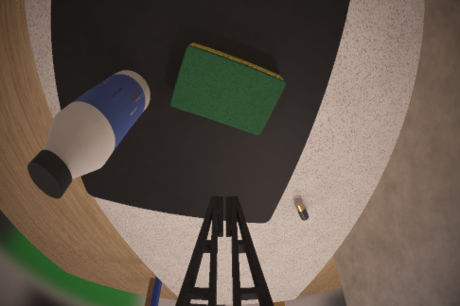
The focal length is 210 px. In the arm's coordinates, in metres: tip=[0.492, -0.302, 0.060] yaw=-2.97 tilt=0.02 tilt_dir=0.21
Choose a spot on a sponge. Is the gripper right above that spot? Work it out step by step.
Sponge: pixel (226, 89)
Spot straight below the gripper: (227, 103)
Offset right in the image: about -0.001 m
Offset up in the image: about 0.014 m
Image right, in the arm's axes = (cos(yaw), sin(yaw)) = (cos(-2.97), sin(-2.97)) = (-0.985, -0.171)
Image up, in the arm's axes = (-sin(yaw), cos(yaw)) = (0.171, -0.985)
Move = offset right * image right + offset up * image up = -0.001 * (-0.985, -0.171) + 0.014 * (0.171, -0.985) = (0.003, -0.014) m
New position = tip + move = (0.492, -0.302) + (0.003, -0.014) = (0.495, -0.316) m
Distance to move = sqrt(0.003^2 + (-0.014)^2) = 0.014 m
Lined up (within 0.02 m)? 0.014 < 0.02, so yes
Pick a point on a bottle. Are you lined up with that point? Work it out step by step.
Bottle: pixel (89, 131)
Spot straight below the gripper: (227, 103)
Offset right in the image: about -0.090 m
Offset up in the image: about 0.016 m, ignoring height (the point only appears below the landing spot because of the viewpoint)
Image right, in the arm's axes = (cos(yaw), sin(yaw)) = (cos(-2.97), sin(-2.97)) = (-0.985, -0.171)
Image up, in the arm's axes = (-sin(yaw), cos(yaw)) = (0.171, -0.985)
Move = offset right * image right + offset up * image up = -0.090 * (-0.985, -0.171) + 0.016 * (0.171, -0.985) = (0.091, 0.000) m
New position = tip + move = (0.492, -0.302) + (0.091, 0.000) = (0.583, -0.302) m
Distance to move = sqrt(0.091^2 + 0.000^2) = 0.091 m
Lined up (within 0.02 m)? 0.091 >= 0.02, so no
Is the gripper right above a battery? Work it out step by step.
Battery: pixel (301, 209)
Spot straight below the gripper: (227, 103)
Offset right in the image: about 0.117 m
Offset up in the image: about -0.174 m
Image right, in the arm's axes = (cos(yaw), sin(yaw)) = (cos(-2.97), sin(-2.97)) = (-0.985, -0.171)
Image up, in the arm's axes = (-sin(yaw), cos(yaw)) = (0.171, -0.985)
Move = offset right * image right + offset up * image up = 0.117 * (-0.985, -0.171) + (-0.174) * (0.171, -0.985) = (-0.145, 0.151) m
New position = tip + move = (0.492, -0.302) + (-0.145, 0.151) = (0.347, -0.151) m
Distance to move = sqrt((-0.145)^2 + 0.151^2) = 0.209 m
Lined up (within 0.02 m)? 0.209 >= 0.02, so no
